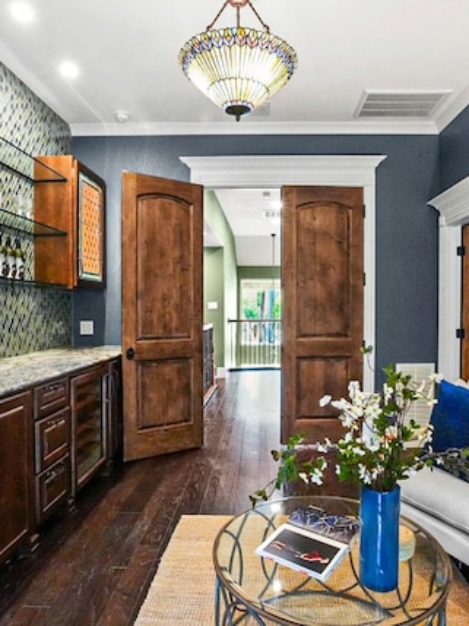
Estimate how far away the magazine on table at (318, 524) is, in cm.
166.7
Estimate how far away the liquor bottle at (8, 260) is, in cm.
316.3
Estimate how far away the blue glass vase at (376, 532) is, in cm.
138.6
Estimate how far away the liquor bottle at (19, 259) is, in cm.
330.9
